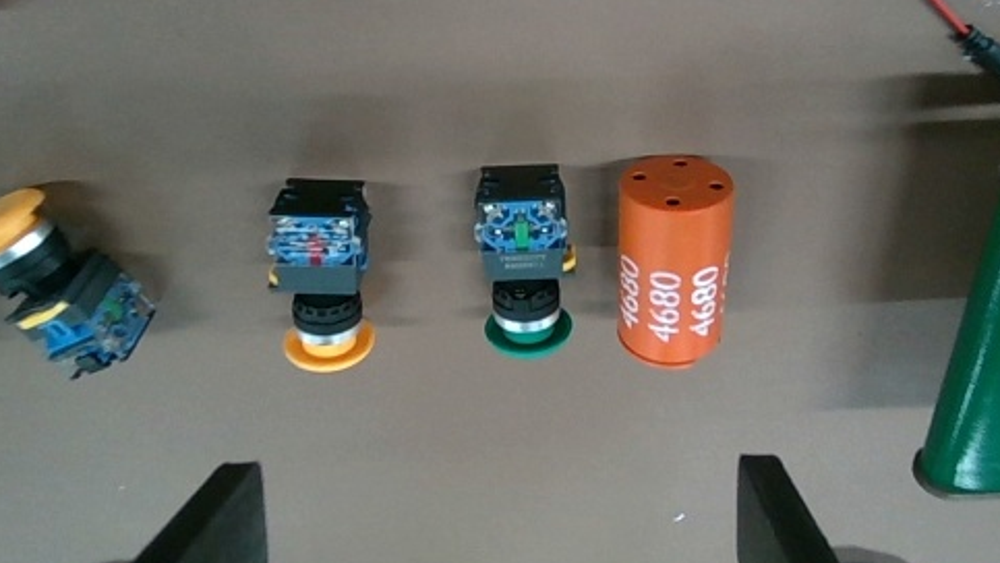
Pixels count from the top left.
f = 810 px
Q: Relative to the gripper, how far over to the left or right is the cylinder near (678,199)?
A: 5.6cm right
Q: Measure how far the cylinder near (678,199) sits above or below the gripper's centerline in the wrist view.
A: 3.9cm up
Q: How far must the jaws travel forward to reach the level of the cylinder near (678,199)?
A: 14.5cm
